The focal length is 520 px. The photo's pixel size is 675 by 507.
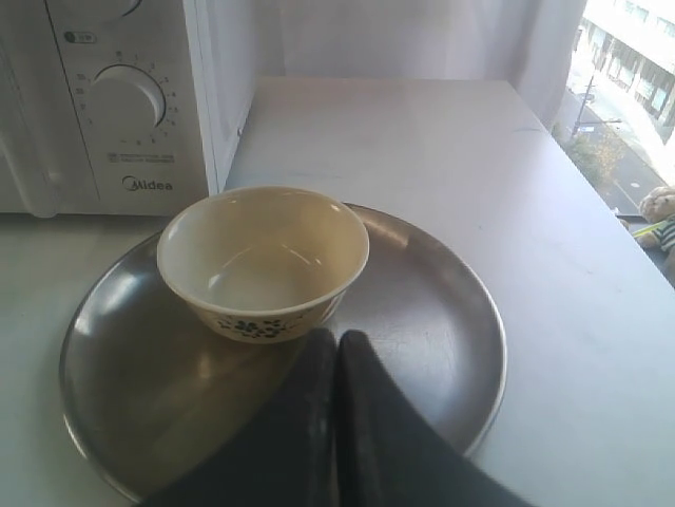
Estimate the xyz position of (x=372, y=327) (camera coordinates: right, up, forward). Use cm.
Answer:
(2.4, -6.3, 34.3)

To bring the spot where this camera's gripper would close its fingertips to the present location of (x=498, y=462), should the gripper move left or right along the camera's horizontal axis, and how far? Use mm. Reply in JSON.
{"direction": "right", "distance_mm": 85}

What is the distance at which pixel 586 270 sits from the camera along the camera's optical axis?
1.315 feet

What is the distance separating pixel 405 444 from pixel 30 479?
0.860 ft

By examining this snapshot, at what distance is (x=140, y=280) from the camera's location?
0.360m

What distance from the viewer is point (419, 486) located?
0.063m

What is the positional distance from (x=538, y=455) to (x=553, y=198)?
0.908 ft

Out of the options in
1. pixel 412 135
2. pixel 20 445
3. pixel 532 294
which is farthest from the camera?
pixel 412 135

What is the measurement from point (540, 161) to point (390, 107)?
0.203 metres

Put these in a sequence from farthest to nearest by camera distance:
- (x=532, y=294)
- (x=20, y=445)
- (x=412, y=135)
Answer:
(x=412, y=135) > (x=532, y=294) > (x=20, y=445)

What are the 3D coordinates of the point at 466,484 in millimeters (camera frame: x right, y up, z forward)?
(16, -31, 64)

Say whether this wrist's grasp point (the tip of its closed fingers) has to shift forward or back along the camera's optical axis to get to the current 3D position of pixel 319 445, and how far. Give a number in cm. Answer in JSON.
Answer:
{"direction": "back", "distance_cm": 4.7}

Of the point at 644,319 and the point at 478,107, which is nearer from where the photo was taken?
the point at 644,319

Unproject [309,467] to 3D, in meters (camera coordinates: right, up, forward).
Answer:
(-0.003, -0.030, 0.066)

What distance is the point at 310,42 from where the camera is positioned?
2.581ft

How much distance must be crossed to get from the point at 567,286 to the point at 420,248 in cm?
11.1

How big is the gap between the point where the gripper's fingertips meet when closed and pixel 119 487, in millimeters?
179

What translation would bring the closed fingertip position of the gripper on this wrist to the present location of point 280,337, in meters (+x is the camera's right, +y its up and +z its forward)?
(-0.033, -0.031, 0.191)

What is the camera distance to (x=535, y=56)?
75.9cm

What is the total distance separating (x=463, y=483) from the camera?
6.4cm

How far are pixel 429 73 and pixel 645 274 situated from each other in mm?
494

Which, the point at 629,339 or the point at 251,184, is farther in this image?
the point at 251,184

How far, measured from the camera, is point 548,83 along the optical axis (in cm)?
75.8

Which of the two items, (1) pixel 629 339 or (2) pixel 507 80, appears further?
(2) pixel 507 80

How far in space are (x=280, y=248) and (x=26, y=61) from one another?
0.666 feet

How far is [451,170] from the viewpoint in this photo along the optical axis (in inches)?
20.85

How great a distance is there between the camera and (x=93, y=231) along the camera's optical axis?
1.403ft
